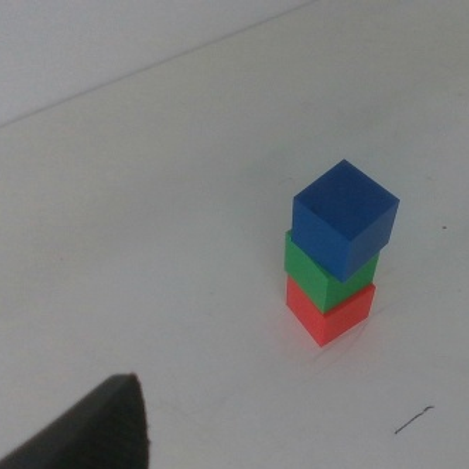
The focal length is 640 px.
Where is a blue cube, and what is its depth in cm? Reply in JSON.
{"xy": [343, 206], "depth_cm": 41.8}
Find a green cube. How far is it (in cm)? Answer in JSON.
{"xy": [321, 287], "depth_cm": 45.9}
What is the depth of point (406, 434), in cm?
49.0
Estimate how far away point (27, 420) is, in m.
0.484
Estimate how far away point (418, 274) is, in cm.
57.4
